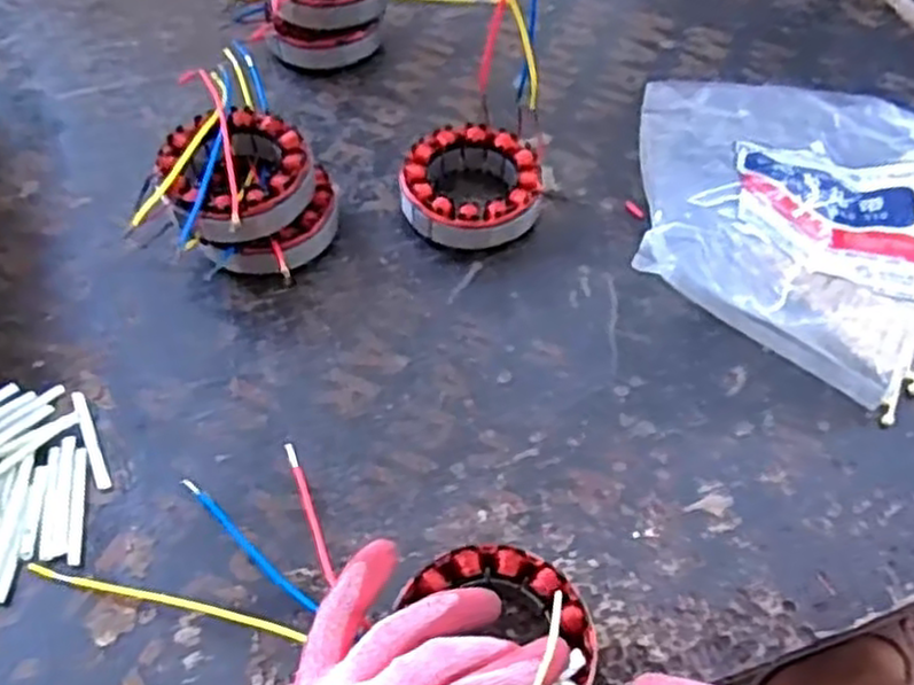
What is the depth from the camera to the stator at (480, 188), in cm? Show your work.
Edges: (398, 188), (545, 188)
Real size parallel to the image plane: about 9.2 cm
Size in the image = 545 - 398 = 147 px
Focal length: about 820 px
Distance = focal length * real size / size in the image = 820 * 9.2 / 147 = 51.3 cm
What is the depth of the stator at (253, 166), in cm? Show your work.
Edges: (154, 177), (315, 178)
Real size parallel to the image plane: about 9.1 cm
Size in the image = sqrt((315 - 154)^2 + (178 - 177)^2) = 161 px
Distance = focal length * real size / size in the image = 820 * 9.1 / 161 = 46.3 cm
